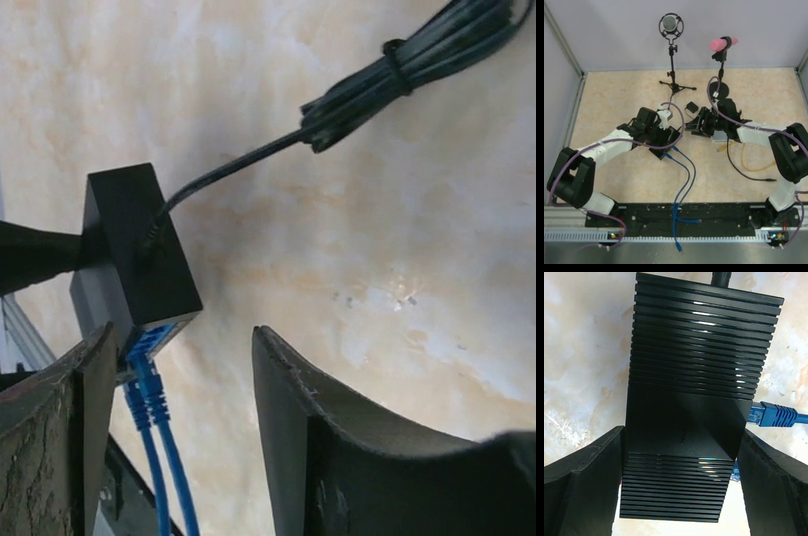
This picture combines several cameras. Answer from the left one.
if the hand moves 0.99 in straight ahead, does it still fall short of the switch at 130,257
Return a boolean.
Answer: True
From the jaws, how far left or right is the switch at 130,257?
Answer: Left 2.1 cm.
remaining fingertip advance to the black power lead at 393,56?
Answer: 5.5 cm.
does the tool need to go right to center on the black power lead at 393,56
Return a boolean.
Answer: True
